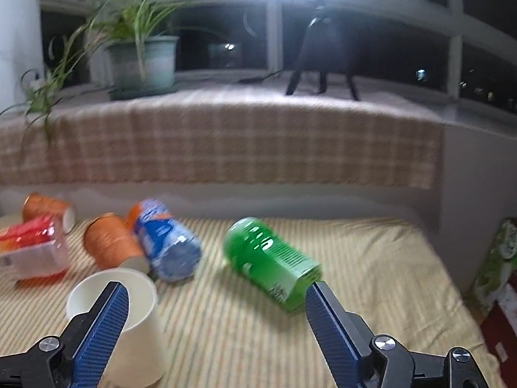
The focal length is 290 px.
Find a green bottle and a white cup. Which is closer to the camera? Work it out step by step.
Green bottle: at (283, 272), depth ≈ 28.5 cm
White cup: at (138, 361), depth ≈ 20.2 cm
Compare the depths: 20.2 < 28.5
Closer: white cup
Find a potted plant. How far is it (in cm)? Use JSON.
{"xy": [127, 48], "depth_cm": 45.2}
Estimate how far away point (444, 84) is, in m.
0.945
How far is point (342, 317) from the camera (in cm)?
8.6
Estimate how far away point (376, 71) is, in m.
0.984
